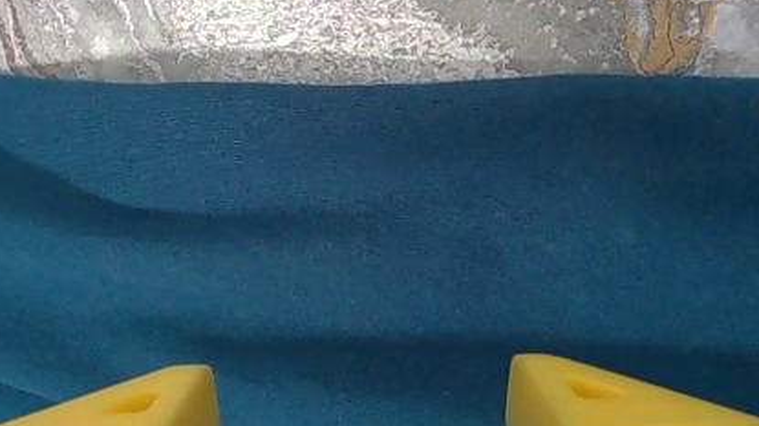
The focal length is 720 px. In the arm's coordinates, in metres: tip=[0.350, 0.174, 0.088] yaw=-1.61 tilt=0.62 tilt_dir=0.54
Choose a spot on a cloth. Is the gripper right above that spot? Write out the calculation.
Cloth: at (352, 214)
Where the gripper would land: (468, 305)
Error right in the picture ≈ -0.026 m
Error up in the picture ≈ 0.019 m
Picture right, in the arm's axes = (cos(yaw), sin(yaw)) = (cos(-1.61), sin(-1.61)) = (-0.039, -0.999)
Picture up, in the arm's axes = (-sin(yaw), cos(yaw)) = (0.999, -0.039)
Move = error right × picture right + error up × picture up = -0.026 × (-0.039, -0.999) + 0.019 × (0.999, -0.039) = (0.020, 0.025) m
Goal = tip + move = (0.350, 0.174) + (0.020, 0.025) = (0.370, 0.199) m
Distance to move = √(0.020² + 0.025²) = 0.032 m
Lined up (within 0.02 m)? 0.032 ≥ 0.02, so no
